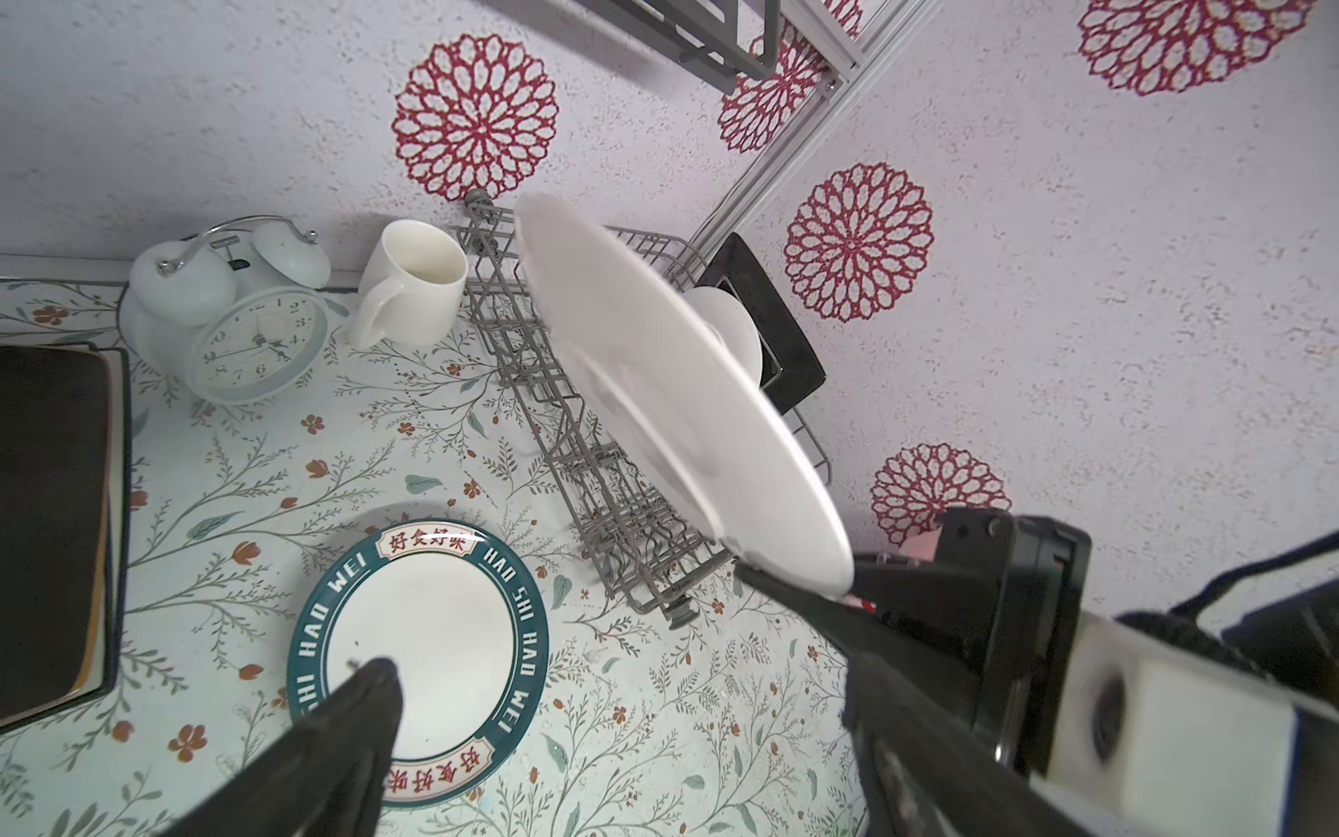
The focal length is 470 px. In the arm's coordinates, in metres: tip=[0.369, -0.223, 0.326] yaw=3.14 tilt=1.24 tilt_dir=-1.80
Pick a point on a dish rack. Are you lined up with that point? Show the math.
Dish rack: at (653, 556)
Where the gripper would land, going straight down: (366, 785)
Error right in the picture ≈ 0.223 m
Error up in the picture ≈ 0.197 m
Picture right, in the arm's axes = (cos(yaw), sin(yaw)) = (cos(3.14), sin(3.14)) = (-1.000, 0.002)
Picture up, in the arm's axes = (-sin(yaw), cos(yaw)) = (-0.002, -1.000)
Move = error right × picture right + error up × picture up = 0.223 × (-1.000, 0.002) + 0.197 × (-0.002, -1.000) = (-0.223, -0.197) m
New position = tip + move = (0.369, -0.223) + (-0.223, -0.197) = (0.146, -0.420) m
Length of the move = √((-0.223)² + (-0.197)²) = 0.298 m
Lined up (within 0.02 m)? 0.298 ≥ 0.02, so no
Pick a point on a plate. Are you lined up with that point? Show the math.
Plate: at (429, 597)
Where the gripper would land, going straight down: (366, 785)
Error right in the picture ≈ 0.005 m
Error up in the picture ≈ 0.109 m
Picture right, in the arm's axes = (cos(yaw), sin(yaw)) = (cos(3.14), sin(3.14)) = (-1.000, 0.002)
Picture up, in the arm's axes = (-sin(yaw), cos(yaw)) = (-0.002, -1.000)
Move = error right × picture right + error up × picture up = 0.005 × (-1.000, 0.002) + 0.109 × (-0.002, -1.000) = (-0.005, -0.109) m
New position = tip + move = (0.369, -0.223) + (-0.005, -0.109) = (0.364, -0.332) m
Length of the move = √((-0.005)² + (-0.109)²) = 0.109 m
Lined up (within 0.02 m)? 0.109 ≥ 0.02, so no
